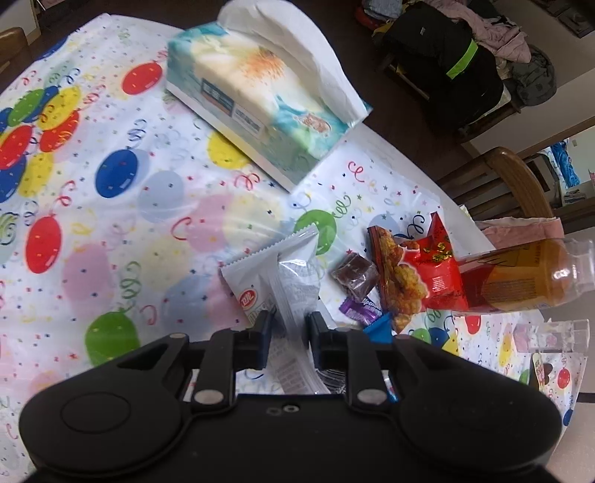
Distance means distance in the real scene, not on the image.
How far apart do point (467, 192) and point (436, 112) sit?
1081mm

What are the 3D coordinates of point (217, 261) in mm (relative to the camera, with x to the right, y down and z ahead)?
(-57, 7, 207)

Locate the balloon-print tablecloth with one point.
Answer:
(111, 230)

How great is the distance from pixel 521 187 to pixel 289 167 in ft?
1.994

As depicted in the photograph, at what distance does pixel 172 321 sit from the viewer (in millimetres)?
187

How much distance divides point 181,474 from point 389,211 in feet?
0.925

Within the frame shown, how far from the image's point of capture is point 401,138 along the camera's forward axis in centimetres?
128.7

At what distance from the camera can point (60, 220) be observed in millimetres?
165

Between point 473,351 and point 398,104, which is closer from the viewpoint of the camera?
point 473,351

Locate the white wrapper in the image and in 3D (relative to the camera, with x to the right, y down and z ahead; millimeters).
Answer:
[287,275], at (-3, 14, 168)

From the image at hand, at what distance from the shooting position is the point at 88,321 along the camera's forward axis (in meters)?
0.162

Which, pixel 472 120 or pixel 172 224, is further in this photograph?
pixel 472 120

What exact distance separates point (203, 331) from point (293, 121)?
16.2cm

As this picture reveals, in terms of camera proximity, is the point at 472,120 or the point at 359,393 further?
the point at 472,120

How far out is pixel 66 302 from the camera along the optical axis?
0.157m

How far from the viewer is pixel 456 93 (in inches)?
44.99

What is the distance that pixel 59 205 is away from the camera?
0.166m

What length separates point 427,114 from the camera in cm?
141.0

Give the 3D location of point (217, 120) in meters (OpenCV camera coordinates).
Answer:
(-0.061, -0.110, 0.205)
